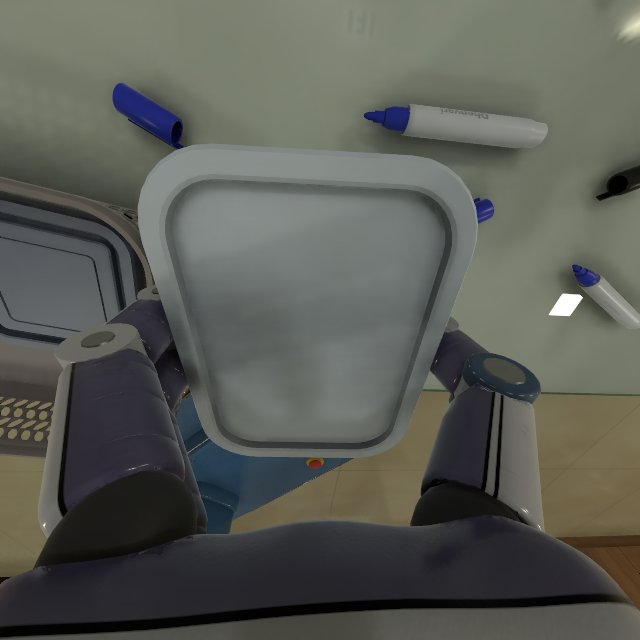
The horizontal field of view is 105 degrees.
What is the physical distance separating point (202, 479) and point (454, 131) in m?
0.864

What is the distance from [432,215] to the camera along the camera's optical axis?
2.79 inches

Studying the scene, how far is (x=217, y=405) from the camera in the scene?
0.368 ft

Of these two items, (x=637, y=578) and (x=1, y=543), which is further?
(x=637, y=578)

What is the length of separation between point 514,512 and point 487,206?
0.205m

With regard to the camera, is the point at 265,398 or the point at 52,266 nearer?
the point at 265,398

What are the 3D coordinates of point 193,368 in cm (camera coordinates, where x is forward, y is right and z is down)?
(9.5, -5.0, 1.9)

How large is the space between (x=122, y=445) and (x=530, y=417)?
0.307 feet

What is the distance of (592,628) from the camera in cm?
2.4

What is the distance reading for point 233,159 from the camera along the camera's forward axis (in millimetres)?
60

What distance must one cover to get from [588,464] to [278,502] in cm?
166.2

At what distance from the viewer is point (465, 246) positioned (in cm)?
7.2

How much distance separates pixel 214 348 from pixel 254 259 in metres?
0.041

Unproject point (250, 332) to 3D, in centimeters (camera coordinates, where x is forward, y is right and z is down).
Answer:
(9.1, -2.6, 0.5)

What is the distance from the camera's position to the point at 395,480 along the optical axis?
1.262m

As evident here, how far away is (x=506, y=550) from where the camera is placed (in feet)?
0.103

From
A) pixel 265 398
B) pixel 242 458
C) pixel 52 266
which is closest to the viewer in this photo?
pixel 265 398

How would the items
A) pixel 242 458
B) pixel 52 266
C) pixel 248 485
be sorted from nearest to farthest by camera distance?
1. pixel 52 266
2. pixel 242 458
3. pixel 248 485

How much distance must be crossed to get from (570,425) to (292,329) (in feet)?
5.166

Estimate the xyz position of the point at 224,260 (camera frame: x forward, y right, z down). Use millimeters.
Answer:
(77, -31, -19)

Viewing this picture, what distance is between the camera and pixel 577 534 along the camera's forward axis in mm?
1810

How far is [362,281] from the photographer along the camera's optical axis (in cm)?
8.1

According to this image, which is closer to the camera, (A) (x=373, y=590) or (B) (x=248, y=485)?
(A) (x=373, y=590)
